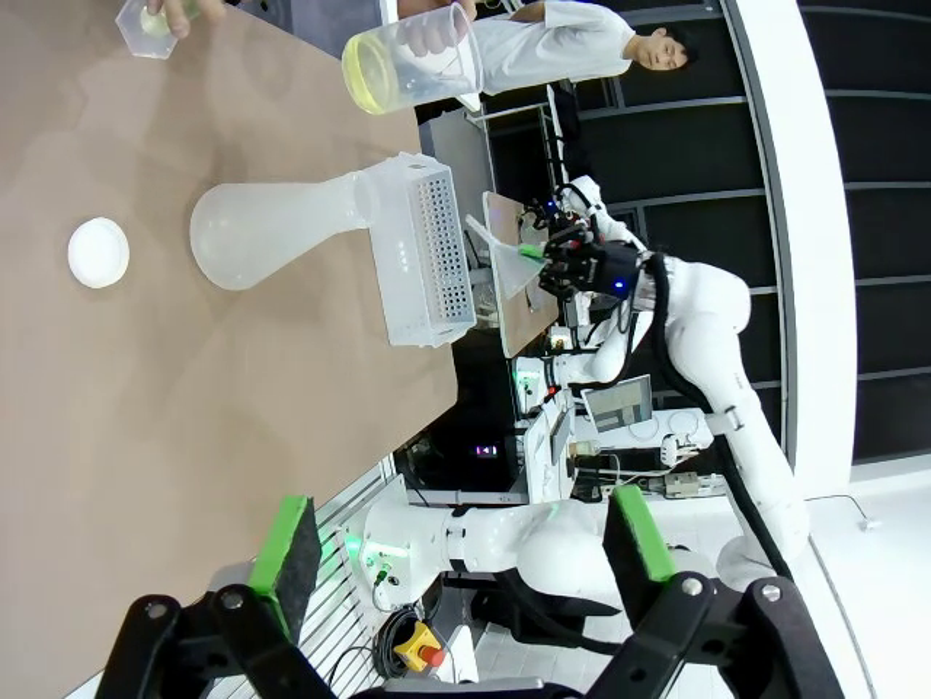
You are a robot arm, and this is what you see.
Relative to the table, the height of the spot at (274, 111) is 0 mm.
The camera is 369 mm above the table.
